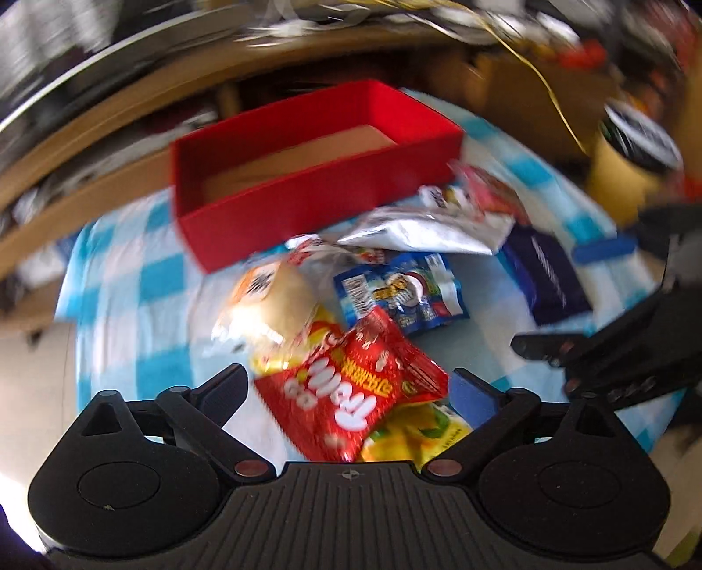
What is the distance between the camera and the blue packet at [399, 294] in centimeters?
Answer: About 23.3 cm
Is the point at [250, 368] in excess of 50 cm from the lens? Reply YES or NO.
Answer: NO
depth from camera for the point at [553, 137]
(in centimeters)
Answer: About 55.7 cm
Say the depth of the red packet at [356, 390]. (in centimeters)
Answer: About 18.6 cm
